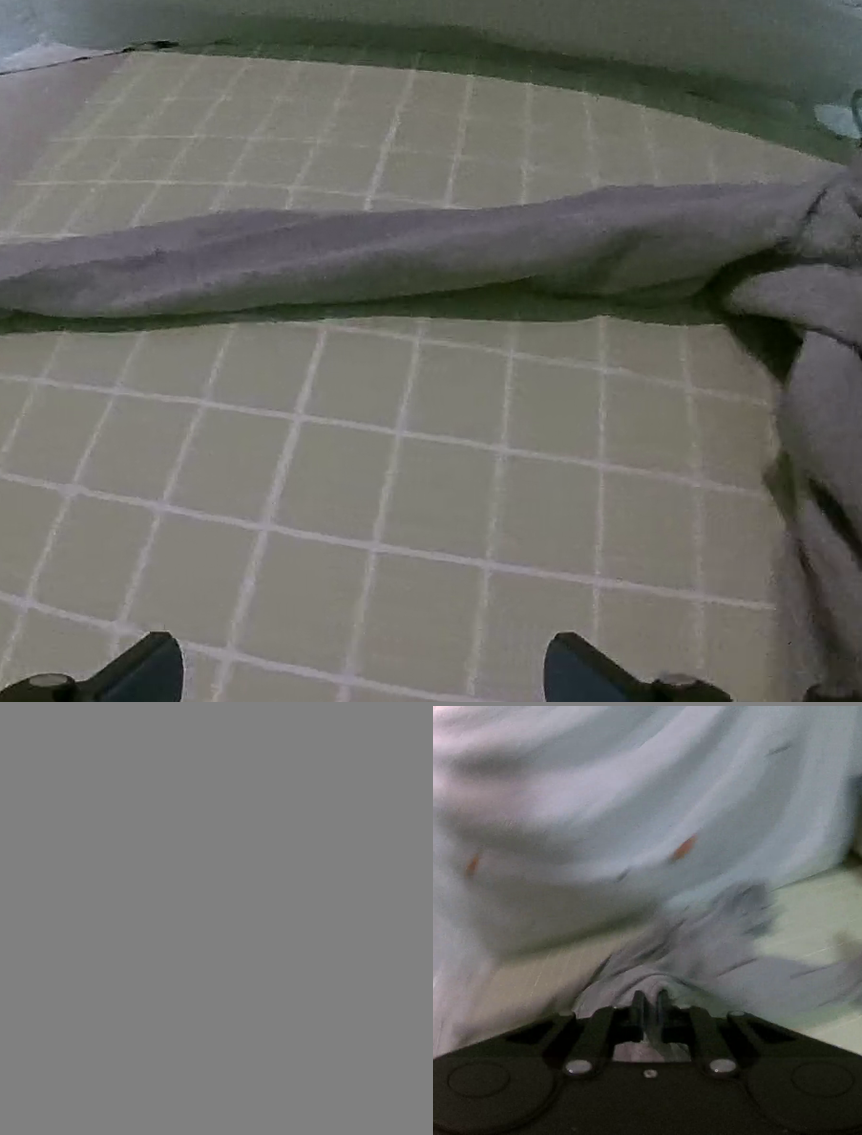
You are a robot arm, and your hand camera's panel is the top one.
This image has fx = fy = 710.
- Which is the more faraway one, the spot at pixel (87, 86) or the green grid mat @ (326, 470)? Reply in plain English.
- The spot at pixel (87, 86) is more distant.
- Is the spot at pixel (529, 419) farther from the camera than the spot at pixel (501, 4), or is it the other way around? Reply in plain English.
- The spot at pixel (501, 4) is further.
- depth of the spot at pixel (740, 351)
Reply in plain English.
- The camera is 30.7 centimeters from the spot at pixel (740, 351).
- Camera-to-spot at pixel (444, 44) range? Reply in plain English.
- Roughly 47.0 centimeters.
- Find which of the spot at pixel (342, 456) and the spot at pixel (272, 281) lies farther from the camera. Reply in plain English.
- The spot at pixel (272, 281) is further away.
